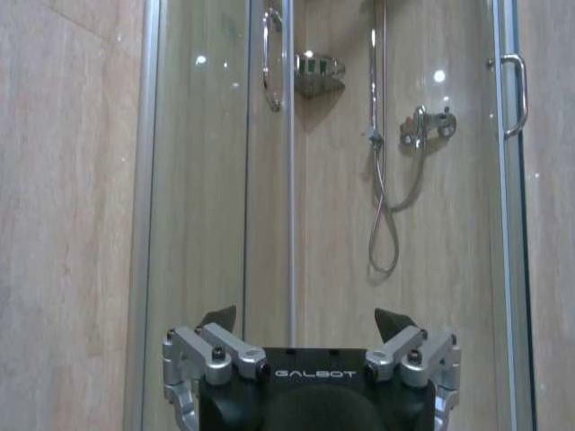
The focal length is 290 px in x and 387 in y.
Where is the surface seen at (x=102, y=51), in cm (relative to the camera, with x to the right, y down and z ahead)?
(-48.7, -31.9, 74.5)

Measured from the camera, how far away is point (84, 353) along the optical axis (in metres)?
0.682

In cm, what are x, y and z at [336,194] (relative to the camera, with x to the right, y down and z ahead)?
(20.7, -8.2, 137.5)

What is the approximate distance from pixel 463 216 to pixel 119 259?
1143mm

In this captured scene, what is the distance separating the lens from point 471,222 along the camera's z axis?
107.8 cm

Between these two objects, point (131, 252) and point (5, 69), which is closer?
point (5, 69)

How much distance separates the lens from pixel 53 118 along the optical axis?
0.655 meters

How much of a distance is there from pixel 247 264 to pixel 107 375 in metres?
0.456

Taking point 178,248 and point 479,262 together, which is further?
point 479,262

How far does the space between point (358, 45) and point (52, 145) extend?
4.067 feet

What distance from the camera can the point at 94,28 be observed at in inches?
28.82

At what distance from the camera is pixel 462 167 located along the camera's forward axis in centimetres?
111.4

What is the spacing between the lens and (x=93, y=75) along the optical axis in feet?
2.379

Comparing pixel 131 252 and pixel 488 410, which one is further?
pixel 488 410

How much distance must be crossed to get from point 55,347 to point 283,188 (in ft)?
1.871

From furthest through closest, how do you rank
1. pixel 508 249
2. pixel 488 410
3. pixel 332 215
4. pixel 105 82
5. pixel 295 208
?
pixel 332 215
pixel 488 410
pixel 105 82
pixel 508 249
pixel 295 208

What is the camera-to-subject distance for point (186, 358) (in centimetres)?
15.2

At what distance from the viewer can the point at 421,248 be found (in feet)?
3.796

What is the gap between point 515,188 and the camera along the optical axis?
27.07 inches

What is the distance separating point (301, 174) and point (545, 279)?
93.4cm

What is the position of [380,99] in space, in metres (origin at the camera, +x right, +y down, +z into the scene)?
(0.394, -0.398, 1.309)

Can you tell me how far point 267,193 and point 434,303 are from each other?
84.4cm

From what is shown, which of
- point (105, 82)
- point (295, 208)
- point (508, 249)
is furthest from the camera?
point (105, 82)
